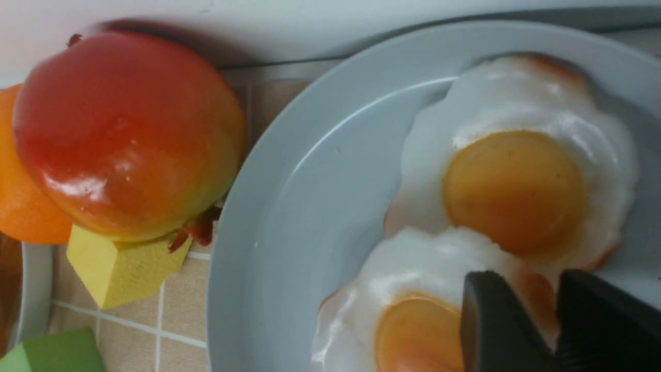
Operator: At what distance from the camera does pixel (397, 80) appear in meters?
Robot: It's roughly 0.16 metres from the lens.
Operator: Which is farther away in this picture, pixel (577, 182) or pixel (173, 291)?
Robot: I think pixel (173, 291).
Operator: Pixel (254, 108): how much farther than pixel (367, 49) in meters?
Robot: Approximately 0.05 metres.
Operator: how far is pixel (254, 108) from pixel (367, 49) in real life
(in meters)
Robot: Approximately 0.07 metres.
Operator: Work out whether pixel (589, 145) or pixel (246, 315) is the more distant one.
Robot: It would be pixel (246, 315).
